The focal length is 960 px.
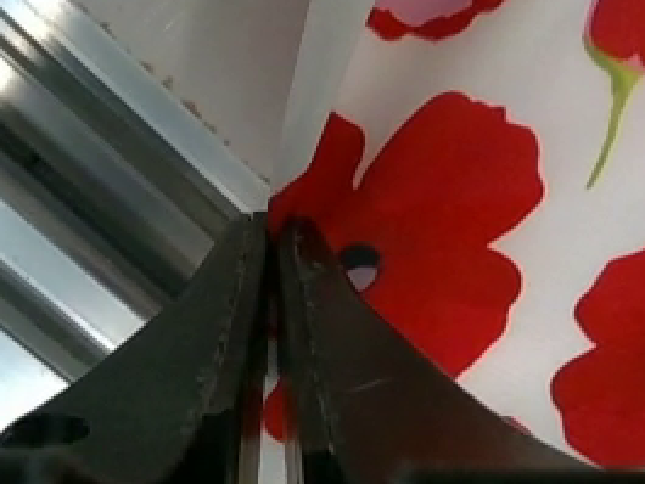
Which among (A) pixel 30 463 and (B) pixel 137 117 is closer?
(A) pixel 30 463

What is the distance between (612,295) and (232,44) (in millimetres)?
86

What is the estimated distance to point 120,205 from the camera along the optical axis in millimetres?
170

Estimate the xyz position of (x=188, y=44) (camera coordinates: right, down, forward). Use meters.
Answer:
(-0.024, -0.035, 0.168)

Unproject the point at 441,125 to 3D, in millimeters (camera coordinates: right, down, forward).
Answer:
(21, -22, 178)

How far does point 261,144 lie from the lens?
17.3 centimetres

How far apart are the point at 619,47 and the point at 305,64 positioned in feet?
0.20

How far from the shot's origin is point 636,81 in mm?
189

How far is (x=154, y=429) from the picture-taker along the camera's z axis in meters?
0.08

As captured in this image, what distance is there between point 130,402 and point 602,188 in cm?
12.6

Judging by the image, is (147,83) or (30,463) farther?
(147,83)

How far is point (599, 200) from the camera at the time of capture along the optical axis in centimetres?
18.8

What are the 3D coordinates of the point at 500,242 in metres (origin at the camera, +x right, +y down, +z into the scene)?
(0.032, -0.001, 0.183)

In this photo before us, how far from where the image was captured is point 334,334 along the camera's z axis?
0.345ft

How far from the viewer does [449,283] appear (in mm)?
180

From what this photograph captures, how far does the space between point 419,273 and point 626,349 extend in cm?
4.7

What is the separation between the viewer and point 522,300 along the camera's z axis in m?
0.18

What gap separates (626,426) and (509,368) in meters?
0.03

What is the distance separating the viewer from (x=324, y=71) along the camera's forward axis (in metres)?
0.17

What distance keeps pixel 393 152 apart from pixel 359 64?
0.02 meters
